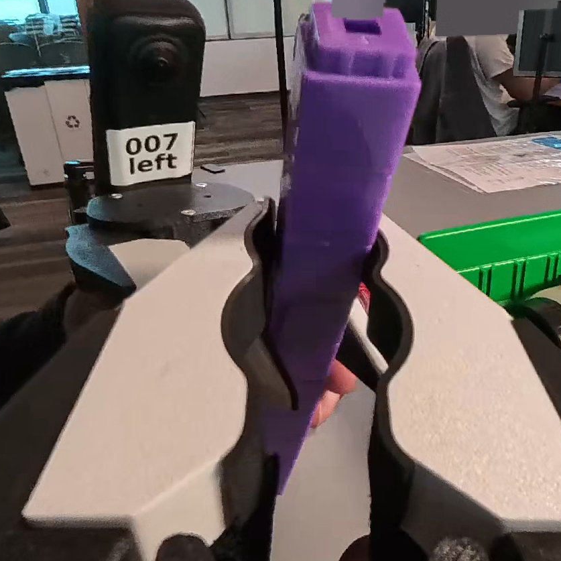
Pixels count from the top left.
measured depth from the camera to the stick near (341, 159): 10.1 centimeters
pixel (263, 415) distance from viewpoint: 15.5 centimeters
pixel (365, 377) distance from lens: 15.6 centimeters
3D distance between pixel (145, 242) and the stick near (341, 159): 12.4 centimeters
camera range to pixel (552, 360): 8.5 centimeters
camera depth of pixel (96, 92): 22.7 centimeters
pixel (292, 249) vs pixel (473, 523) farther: Pixel (292, 249)
